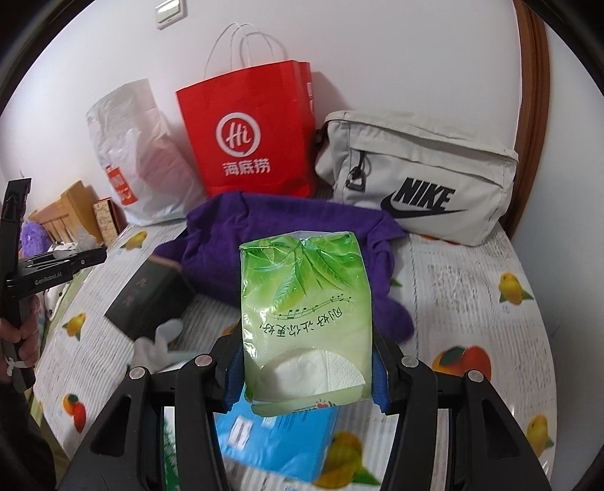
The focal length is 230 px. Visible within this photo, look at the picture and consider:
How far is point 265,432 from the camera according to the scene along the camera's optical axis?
135mm

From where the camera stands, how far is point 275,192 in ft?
1.398

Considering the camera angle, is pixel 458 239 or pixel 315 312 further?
pixel 458 239

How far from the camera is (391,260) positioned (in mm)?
287

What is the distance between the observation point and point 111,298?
1.030ft

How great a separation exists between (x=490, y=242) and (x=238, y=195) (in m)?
0.496

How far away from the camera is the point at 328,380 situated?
8.4cm

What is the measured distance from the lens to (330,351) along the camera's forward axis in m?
0.089

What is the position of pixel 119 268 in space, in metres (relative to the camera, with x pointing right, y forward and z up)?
(-0.394, 0.371, -0.024)

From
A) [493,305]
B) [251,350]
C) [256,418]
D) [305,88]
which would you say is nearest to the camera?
[251,350]

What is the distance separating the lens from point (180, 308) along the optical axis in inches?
10.91

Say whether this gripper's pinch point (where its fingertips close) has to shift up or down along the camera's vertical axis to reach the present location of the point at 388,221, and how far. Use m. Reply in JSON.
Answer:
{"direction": "up", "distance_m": 0.090}

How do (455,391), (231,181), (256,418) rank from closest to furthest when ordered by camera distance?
(455,391) < (256,418) < (231,181)

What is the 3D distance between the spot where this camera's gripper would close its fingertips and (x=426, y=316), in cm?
19.4

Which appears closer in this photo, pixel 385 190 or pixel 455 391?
pixel 455 391

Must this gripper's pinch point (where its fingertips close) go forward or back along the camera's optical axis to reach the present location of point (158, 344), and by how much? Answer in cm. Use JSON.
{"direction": "forward", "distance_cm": 7.3}

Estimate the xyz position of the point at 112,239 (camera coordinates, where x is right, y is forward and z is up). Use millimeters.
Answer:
(-801, 707, 73)

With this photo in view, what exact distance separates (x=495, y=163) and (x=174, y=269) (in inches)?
19.74

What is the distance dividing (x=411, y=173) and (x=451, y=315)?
205 millimetres

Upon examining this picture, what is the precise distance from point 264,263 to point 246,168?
35.5 cm

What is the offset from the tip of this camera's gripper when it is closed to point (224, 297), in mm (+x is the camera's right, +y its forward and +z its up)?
(-108, 154, -16)

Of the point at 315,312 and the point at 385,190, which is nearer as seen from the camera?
the point at 315,312

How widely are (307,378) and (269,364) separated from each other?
1.6 centimetres

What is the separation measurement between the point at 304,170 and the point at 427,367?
1.240 feet

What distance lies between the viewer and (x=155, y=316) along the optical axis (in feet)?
0.771

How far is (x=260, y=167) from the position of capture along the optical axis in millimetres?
393

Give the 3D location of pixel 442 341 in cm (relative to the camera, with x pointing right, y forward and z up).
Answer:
(15.8, 22.5, -9.8)
